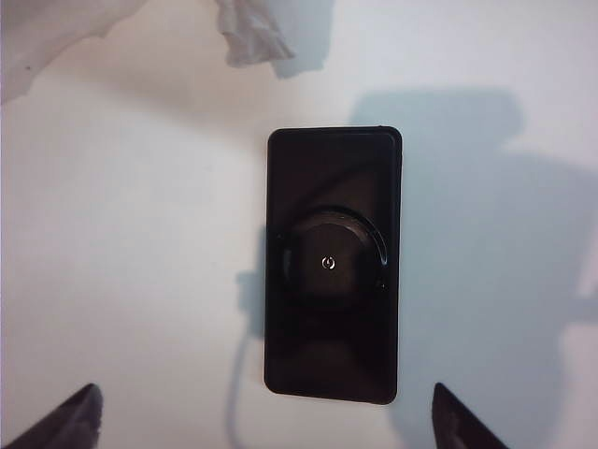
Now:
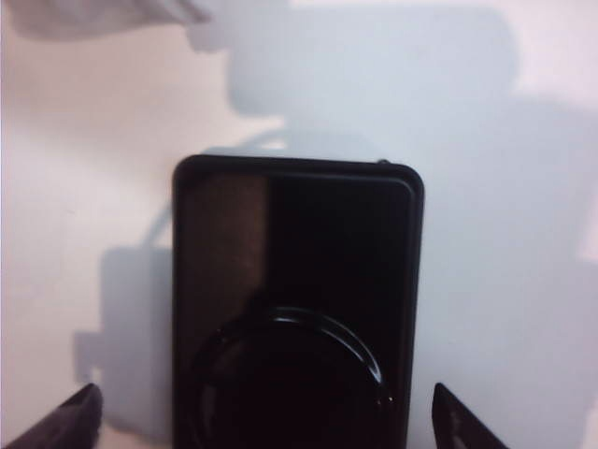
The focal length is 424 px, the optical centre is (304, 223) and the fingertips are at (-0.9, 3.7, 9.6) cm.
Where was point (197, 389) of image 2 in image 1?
[280, 253]
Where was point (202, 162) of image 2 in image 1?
[283, 132]
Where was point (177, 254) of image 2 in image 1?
[270, 179]
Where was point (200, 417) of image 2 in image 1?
[282, 269]
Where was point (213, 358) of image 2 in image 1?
[289, 234]
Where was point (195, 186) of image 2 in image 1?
[280, 143]
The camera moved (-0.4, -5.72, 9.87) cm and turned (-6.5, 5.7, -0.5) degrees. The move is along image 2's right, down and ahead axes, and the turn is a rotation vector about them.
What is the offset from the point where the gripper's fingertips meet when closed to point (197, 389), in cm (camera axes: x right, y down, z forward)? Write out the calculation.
Match in image 1: (280, 253)
Lens distortion: small
Corrected for the turn = (280, 253) rotated by (6.5, -5.7, 0.5) degrees = (237, 204)
Disparity in y = 204 − 389 = -185 px
Pixels from centre = 204 − 223 = -19 px
Depth = (focal length × move down − pixels from centre × move ahead) ÷ disparity = (424 × (-5.72) − (-19) × 9.87) ÷ (-185) = (-2425.28 − (-187.53)) ÷ (-185) = -2237.75 ÷ (-185) = 12.1 cm
Right of the camera = (x − centre x) × depth ÷ focal length = (197 − 304) × 12.1 ÷ 424 = -3.1 cm
Down from the camera = (y − centre y) × depth ÷ focal length = (389 − 223) × 12.1 ÷ 424 = 4.7 cm
From the fingertips = (right, down, depth) − fingertips = (-3.1, 4.7, 12.1) − (-0.9, 3.7, 9.6) = (-2.2, 1.0, 2.5) cm
Between the fingers? no
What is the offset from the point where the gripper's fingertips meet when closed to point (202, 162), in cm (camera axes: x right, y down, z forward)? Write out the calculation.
Match in image 1: (283, 132)
Lens distortion: small
Corrected for the turn = (283, 132) rotated by (6.5, -5.7, 0.5) degrees = (240, 79)
Disparity in y = 79 − 162 = -83 px
Pixels from centre = 79 − 223 = -144 px
Depth = (focal length × move down − pixels from centre × move ahead) ÷ disparity = (424 × (-5.72) − (-144) × 9.87) ÷ (-83) = (-2425.28 − (-1421.28)) ÷ (-83) = -1004 ÷ (-83) = 12.1 cm
Right of the camera = (x − centre x) × depth ÷ focal length = (202 − 304) × 12.1 ÷ 424 = -2.9 cm
Down from the camera = (y − centre y) × depth ÷ focal length = (162 − 223) × 12.1 ÷ 424 = -1.7 cm
From the fingertips = (right, down, depth) − fingertips = (-2.9, -1.7, 12.1) − (-0.9, 3.7, 9.6) = (-2.0, -5.4, 2.5) cm
Between the fingers? no
